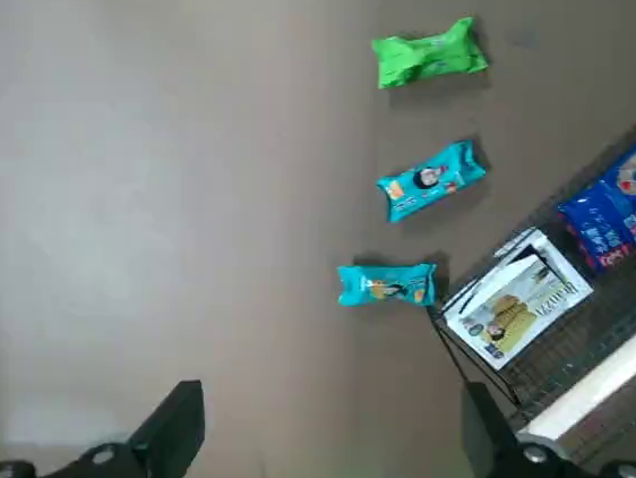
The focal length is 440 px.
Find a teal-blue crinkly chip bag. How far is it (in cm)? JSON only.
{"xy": [453, 168], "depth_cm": 51.9}
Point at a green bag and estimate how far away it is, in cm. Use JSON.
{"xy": [407, 60], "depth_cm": 48.8}
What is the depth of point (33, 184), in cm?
56.5
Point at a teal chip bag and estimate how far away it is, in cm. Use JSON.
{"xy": [367, 283], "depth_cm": 54.5}
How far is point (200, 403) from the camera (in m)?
0.138
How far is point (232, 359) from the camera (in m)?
0.614
